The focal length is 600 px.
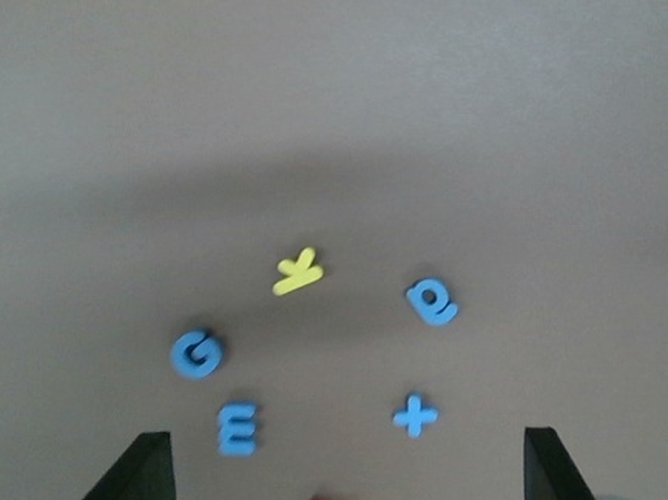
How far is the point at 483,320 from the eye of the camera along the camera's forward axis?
399 millimetres

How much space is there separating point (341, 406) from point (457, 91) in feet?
0.744

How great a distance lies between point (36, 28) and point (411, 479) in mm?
388

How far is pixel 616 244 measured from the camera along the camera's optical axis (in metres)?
0.380

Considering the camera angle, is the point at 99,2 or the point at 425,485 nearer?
the point at 99,2

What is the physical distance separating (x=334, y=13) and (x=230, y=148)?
0.107 meters

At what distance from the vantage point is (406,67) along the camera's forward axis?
1.198 ft

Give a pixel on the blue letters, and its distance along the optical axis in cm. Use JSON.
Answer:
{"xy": [241, 429], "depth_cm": 42.3}

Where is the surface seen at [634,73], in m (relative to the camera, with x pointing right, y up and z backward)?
(0.189, 0.111, -0.354)

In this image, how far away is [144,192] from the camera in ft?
1.299

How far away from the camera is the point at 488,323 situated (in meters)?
0.399

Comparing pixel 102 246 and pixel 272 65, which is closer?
pixel 272 65

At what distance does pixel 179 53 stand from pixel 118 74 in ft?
0.136

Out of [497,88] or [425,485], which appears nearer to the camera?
[497,88]

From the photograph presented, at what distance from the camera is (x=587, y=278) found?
1.270 ft

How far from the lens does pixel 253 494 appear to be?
441 millimetres

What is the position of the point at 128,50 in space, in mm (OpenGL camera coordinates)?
(-126, 124, -376)

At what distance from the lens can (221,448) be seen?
0.428 m
